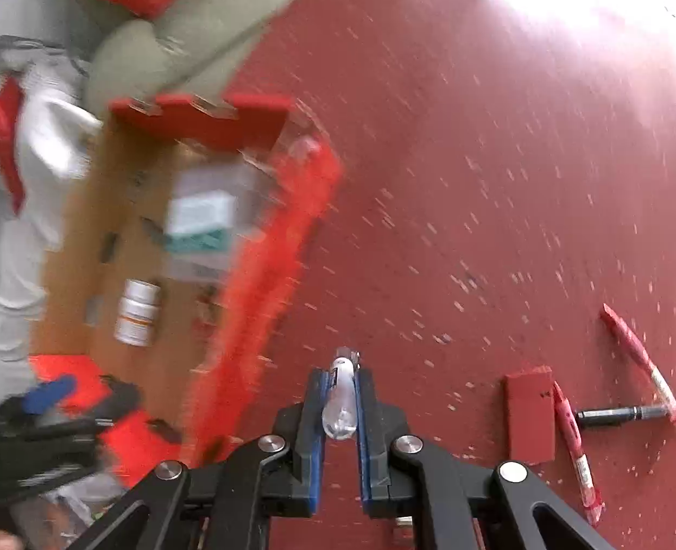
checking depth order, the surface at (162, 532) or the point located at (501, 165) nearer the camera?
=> The surface at (162, 532).
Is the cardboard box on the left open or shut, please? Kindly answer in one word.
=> Open
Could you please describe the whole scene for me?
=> A black gripper holds a small clear object with a rounded end above a worn, dark red surface. To the left is a red cardboard box with a brown inside, holding a white bottle and a clear plastic container. On the right, a red block lies near some pink-red pens and a black pen.
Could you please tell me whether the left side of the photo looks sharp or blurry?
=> The left side of the photo looks blurry.
